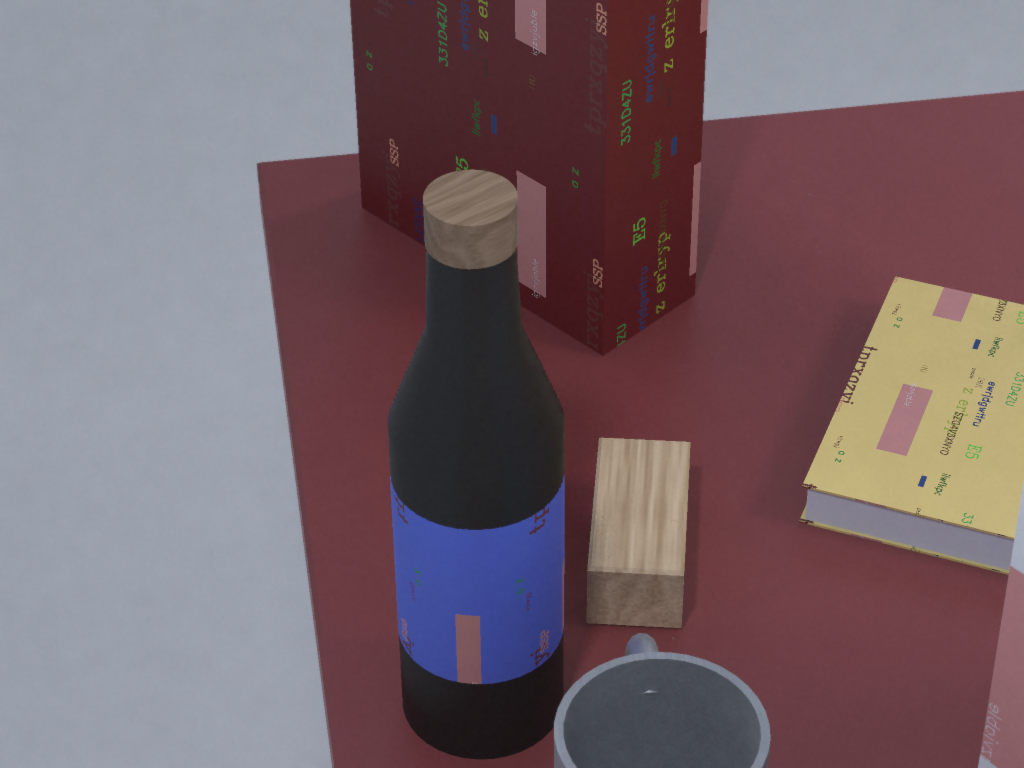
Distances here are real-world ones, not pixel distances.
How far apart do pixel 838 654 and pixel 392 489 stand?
0.660ft

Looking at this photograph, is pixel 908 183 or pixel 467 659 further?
pixel 908 183

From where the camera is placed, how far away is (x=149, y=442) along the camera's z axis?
2.266 metres

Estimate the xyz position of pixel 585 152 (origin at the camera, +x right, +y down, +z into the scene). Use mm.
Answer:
(30, -94, 1063)

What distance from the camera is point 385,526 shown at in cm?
104.4

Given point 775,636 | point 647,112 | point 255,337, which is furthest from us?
point 255,337

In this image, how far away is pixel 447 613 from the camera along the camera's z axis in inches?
35.57

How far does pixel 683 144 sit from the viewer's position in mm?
1091

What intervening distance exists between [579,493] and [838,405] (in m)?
0.112

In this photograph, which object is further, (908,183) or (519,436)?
(908,183)

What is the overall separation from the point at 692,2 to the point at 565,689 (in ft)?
0.925

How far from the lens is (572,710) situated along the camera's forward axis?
841 mm

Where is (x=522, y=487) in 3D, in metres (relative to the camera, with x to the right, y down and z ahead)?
(0.003, 0.034, 0.869)

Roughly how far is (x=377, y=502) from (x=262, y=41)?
1756 millimetres

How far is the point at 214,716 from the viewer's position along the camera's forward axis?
6.632ft

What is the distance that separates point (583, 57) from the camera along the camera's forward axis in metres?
1.035

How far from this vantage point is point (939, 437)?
105.1 centimetres
